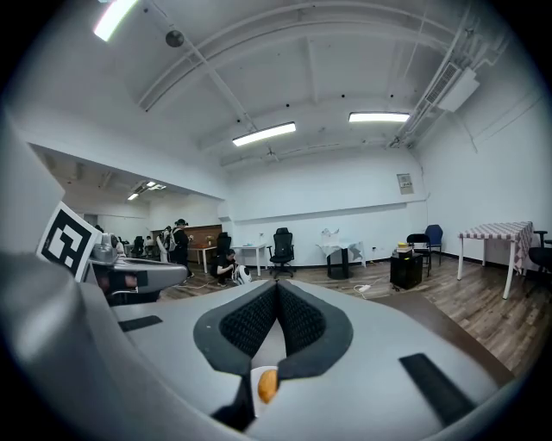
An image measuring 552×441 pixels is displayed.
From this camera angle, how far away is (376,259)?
302.2 cm

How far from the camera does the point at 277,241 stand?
369.6 centimetres

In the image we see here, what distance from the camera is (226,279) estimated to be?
2.944 meters

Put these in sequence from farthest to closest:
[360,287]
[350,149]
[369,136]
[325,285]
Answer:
[350,149] > [369,136] > [325,285] > [360,287]

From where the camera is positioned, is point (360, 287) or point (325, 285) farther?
point (325, 285)

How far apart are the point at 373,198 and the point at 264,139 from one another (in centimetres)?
340.9

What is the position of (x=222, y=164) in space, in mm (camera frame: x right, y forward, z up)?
(-1788, 3989, 1700)

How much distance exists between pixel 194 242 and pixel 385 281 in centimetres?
608.8

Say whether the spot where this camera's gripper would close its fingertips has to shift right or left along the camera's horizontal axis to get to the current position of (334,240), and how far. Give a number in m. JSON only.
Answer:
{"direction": "right", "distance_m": 1.219}

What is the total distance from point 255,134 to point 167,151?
6.490 ft

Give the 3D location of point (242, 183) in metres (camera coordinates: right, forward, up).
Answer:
(-1.160, 4.289, 1.099)

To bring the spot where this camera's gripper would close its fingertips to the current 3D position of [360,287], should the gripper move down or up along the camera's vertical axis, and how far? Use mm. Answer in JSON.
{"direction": "down", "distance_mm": 1282}

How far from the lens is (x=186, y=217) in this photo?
496.6cm

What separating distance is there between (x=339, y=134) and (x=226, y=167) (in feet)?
11.958

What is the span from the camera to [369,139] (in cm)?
283.4

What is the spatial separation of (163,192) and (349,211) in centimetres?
819.5

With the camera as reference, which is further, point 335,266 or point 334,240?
point 335,266

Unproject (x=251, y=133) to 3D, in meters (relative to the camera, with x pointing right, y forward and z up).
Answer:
(-0.516, 2.359, 1.684)

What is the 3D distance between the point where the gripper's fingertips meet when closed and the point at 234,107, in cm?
314.9

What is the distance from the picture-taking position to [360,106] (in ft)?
6.914

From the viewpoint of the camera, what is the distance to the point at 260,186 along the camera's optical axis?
410.5cm

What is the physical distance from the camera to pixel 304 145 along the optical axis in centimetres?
339.6

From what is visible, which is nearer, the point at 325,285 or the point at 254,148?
the point at 325,285

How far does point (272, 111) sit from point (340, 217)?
3148 millimetres

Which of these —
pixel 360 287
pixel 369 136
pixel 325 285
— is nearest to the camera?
pixel 360 287

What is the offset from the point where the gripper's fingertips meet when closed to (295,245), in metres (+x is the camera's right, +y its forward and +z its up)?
(0.543, 3.614, -0.814)

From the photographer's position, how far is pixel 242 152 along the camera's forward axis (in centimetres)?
374.2
